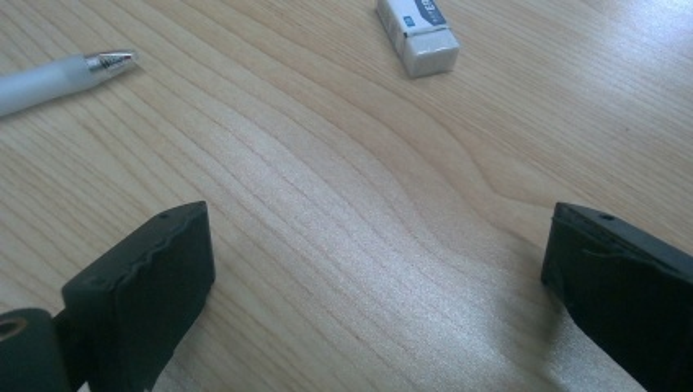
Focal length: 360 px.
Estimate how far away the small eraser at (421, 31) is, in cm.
12.6
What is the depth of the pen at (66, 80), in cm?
12.0
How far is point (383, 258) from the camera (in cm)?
10.1
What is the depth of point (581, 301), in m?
0.075
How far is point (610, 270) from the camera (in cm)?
6.7
